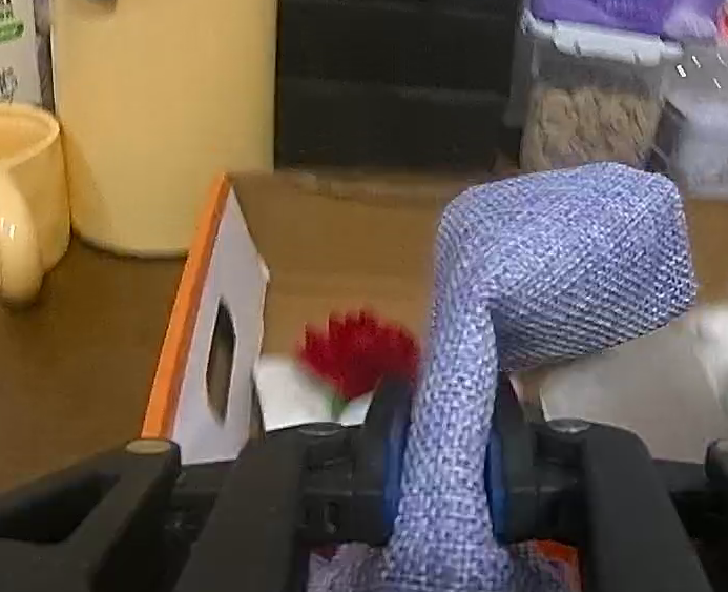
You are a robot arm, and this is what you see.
Out of the surface at x=451, y=476 and the surface at x=46, y=149, the one further from the camera is the surface at x=46, y=149.
From the viewpoint of this photo, the surface at x=89, y=340 is 39.4 cm away.
The estimated distance from the surface at x=279, y=448 to the surface at x=89, y=340 is 32.4 cm.
The picture puts the surface at x=726, y=89 at a depth of 62.4 cm.
The straight-line distance between the surface at x=46, y=149 and the surface at x=451, y=476 is 36.9 cm.
The direct distance between the surface at x=726, y=89 and the surface at x=214, y=552 works out to 67.5 cm.
Of the surface at x=214, y=552 and the surface at x=279, y=448, the shallower in depth is the surface at x=214, y=552.
The surface at x=313, y=294 appears at a camera distance of 43.6 cm.
